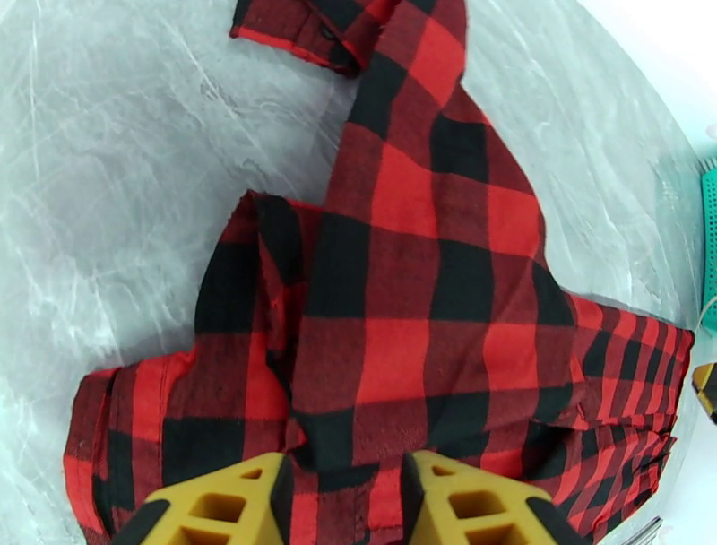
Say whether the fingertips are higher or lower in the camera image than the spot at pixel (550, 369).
Lower.
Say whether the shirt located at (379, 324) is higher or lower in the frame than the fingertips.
Higher.
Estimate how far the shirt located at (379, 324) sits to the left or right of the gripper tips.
Right: 0.4 in.
